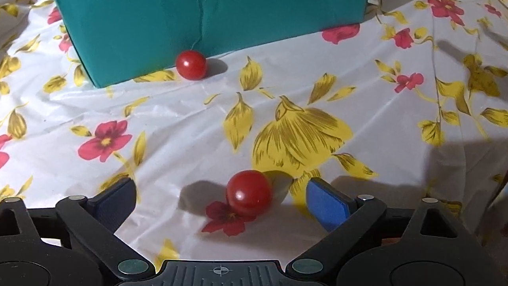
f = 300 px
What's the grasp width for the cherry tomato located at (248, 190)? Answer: 2.7 cm
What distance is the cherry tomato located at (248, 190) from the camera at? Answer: 16.0 cm
